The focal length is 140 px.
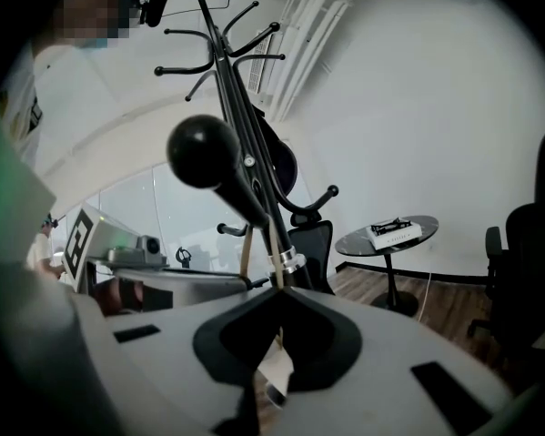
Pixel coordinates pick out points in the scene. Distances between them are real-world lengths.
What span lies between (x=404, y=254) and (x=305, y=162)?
1894 mm

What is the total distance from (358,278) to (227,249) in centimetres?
179.6

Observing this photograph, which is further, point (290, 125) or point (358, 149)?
point (290, 125)

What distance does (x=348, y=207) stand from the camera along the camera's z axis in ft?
5.62

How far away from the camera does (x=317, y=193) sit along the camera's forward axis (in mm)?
2086

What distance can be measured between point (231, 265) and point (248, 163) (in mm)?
1729

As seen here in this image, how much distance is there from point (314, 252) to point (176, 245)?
1.63m

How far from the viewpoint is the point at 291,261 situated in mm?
150

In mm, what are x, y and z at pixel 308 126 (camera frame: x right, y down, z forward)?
(591, -1531, 1985)

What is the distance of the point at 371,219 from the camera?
4.661 feet

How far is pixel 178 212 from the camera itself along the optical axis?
159.8 cm

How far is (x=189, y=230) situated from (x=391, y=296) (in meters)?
2.27

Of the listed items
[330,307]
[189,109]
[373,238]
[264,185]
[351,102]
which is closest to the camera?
[330,307]

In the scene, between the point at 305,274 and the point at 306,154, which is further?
the point at 306,154

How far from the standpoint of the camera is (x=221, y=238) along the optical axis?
168.3cm

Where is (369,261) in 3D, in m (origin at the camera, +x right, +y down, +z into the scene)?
(1.357, 0.616, 1.619)

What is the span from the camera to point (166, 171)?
1.62 m

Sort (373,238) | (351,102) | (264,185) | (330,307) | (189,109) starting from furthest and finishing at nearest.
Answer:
1. (189,109)
2. (351,102)
3. (373,238)
4. (264,185)
5. (330,307)

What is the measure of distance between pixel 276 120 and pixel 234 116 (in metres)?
2.52

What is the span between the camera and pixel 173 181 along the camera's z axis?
162.6 centimetres

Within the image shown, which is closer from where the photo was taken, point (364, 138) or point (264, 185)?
point (264, 185)

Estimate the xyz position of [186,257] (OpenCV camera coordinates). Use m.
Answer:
(-1.012, 0.460, 1.454)

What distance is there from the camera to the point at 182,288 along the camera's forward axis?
0.07 m
